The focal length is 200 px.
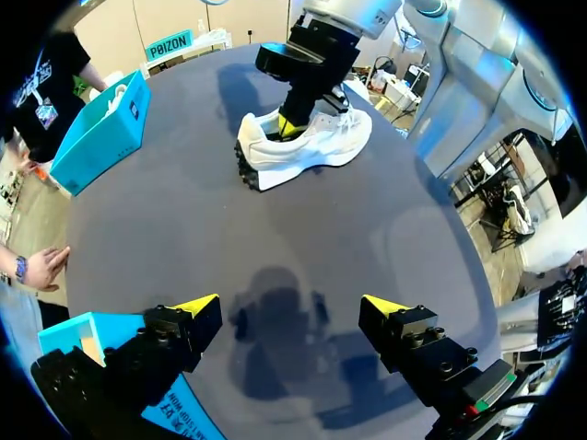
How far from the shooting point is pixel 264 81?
492 millimetres

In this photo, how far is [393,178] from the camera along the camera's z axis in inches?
14.22

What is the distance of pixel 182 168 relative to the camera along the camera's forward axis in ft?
1.11

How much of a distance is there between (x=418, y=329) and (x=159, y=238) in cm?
35.8

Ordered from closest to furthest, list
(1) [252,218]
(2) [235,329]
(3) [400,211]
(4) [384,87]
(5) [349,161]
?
(2) [235,329] < (1) [252,218] < (3) [400,211] < (5) [349,161] < (4) [384,87]

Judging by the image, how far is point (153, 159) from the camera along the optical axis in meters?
0.35

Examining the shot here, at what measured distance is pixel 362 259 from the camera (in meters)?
0.29

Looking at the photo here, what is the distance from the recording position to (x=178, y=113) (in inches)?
16.41

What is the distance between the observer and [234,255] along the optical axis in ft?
0.92

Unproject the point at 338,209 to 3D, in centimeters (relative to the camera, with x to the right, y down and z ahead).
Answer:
(7.6, -1.8, 32.1)

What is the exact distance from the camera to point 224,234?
29.1cm

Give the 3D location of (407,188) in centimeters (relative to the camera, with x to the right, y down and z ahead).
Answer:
(23.9, -6.8, 35.4)

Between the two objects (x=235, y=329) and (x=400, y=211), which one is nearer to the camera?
(x=235, y=329)

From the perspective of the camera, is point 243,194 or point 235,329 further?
point 243,194

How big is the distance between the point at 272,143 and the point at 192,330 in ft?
0.80

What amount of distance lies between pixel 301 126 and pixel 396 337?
0.912 ft

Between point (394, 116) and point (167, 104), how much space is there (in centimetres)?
215.8

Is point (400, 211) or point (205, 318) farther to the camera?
point (400, 211)

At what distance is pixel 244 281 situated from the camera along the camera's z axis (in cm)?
26.5

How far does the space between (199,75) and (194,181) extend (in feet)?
1.77

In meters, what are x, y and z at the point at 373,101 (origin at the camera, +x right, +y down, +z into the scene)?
(0.925, -1.370, 1.811)

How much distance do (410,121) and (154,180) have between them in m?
2.45

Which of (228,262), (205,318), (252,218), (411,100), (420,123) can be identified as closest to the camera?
(205,318)
